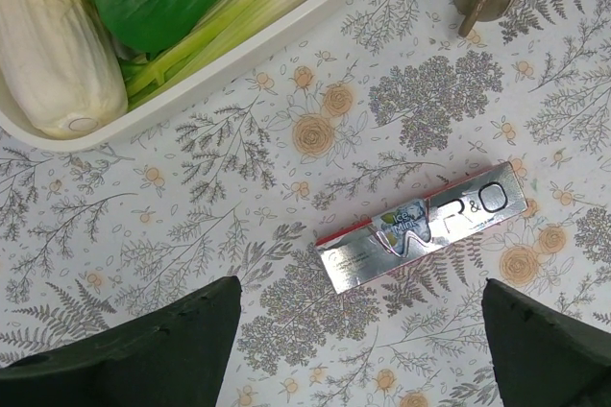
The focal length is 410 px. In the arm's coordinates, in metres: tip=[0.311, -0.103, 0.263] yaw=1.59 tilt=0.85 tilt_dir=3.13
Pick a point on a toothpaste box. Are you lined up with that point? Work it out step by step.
Toothpaste box: at (421, 226)
Spot straight below the gripper: (353, 251)
Offset right in the picture ≈ 0.059 m
Offset up in the picture ≈ 0.022 m
Picture right, in the arm's axes = (cos(yaw), sin(yaw)) = (cos(1.59), sin(1.59)) = (-0.019, 1.000)
Picture up, in the arm's axes = (-sin(yaw), cos(yaw)) = (-1.000, -0.019)
Move = offset right × picture right + offset up × picture up = 0.059 × (-0.019, 1.000) + 0.022 × (-1.000, -0.019) = (-0.023, 0.059) m
New position = tip + move = (0.311, -0.103) + (-0.023, 0.059) = (0.288, -0.044) m
Distance to move = √((-0.023)² + 0.059²) = 0.063 m
Lined up (within 0.02 m)? 0.063 ≥ 0.02, so no
